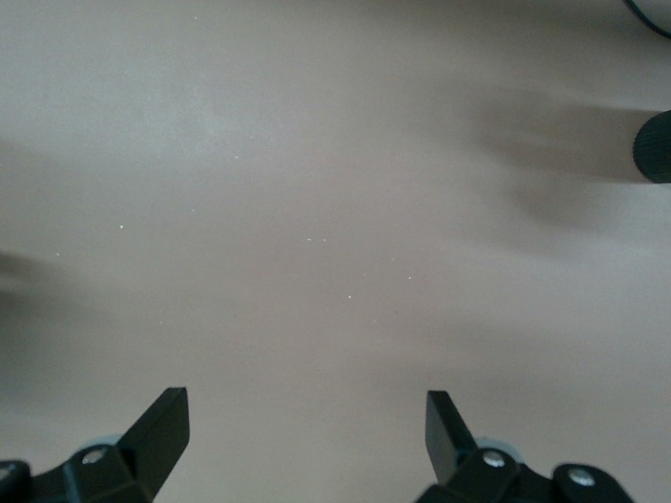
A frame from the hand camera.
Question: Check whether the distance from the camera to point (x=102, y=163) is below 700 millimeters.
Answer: yes

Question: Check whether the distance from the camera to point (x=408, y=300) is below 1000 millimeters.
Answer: yes

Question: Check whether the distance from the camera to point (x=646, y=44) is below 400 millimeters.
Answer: no

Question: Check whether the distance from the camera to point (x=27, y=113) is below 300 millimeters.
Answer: no

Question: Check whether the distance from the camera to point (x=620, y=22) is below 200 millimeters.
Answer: no

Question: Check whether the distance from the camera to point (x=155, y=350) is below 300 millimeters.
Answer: no

